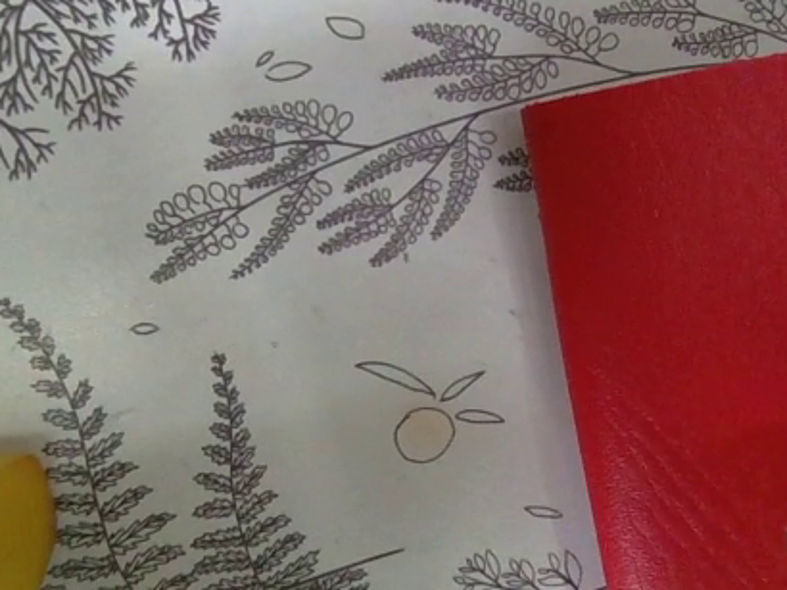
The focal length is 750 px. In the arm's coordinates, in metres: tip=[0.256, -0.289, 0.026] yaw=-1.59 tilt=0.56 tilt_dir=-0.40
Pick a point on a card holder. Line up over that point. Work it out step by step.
Card holder: pixel (766, 325)
Going straight down, the gripper lands at: (403, 461)
Error right in the picture ≈ 0.046 m
Error up in the picture ≈ 0.019 m
Picture right, in the arm's axes = (cos(yaw), sin(yaw)) = (cos(-1.59), sin(-1.59)) = (-0.019, -1.000)
Picture up, in the arm's axes = (-sin(yaw), cos(yaw)) = (1.000, -0.019)
Move = error right × picture right + error up × picture up = 0.046 × (-0.019, -1.000) + 0.019 × (1.000, -0.019) = (0.018, -0.046) m
Goal = tip + move = (0.256, -0.289) + (0.018, -0.046) = (0.274, -0.335) m
Length of the move = √(0.018² + (-0.046)²) = 0.049 m
Already lined up (within 0.02 m)? 0.049 ≥ 0.02, so no
